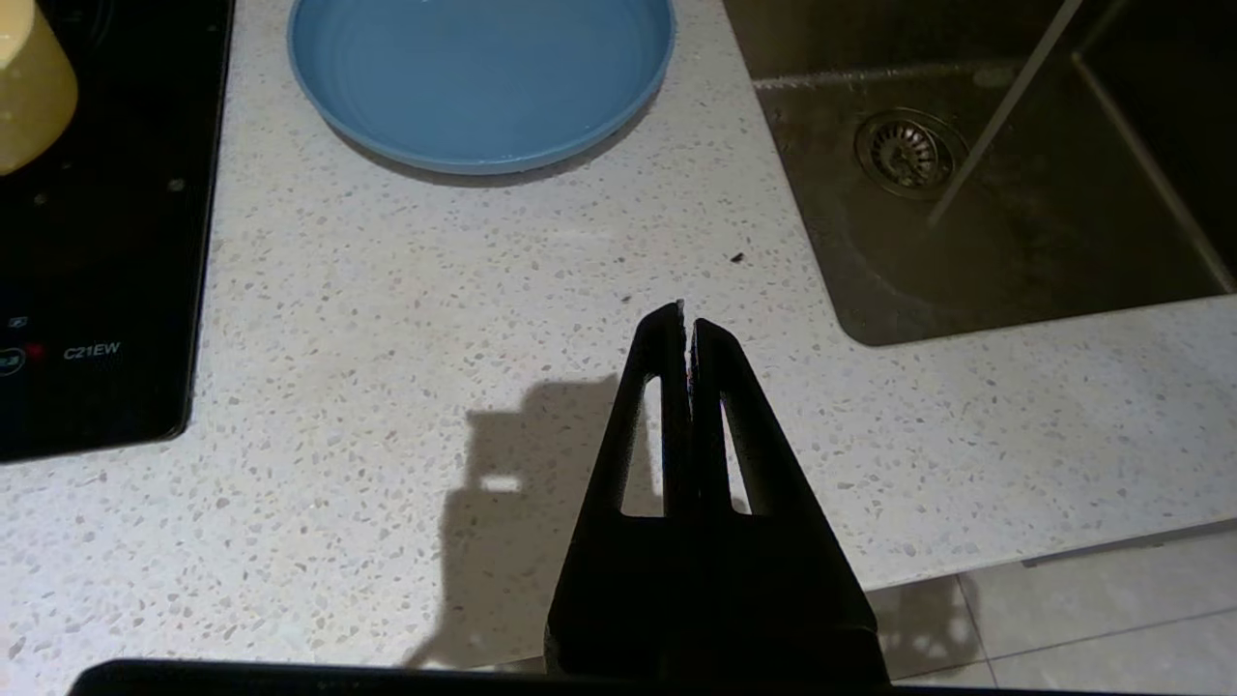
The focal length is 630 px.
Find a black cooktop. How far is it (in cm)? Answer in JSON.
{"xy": [104, 204], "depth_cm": 29.6}
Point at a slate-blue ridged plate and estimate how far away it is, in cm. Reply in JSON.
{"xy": [474, 85], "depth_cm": 33.9}
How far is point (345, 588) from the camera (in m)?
0.240
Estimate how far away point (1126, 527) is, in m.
0.264
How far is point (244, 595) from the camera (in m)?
0.237
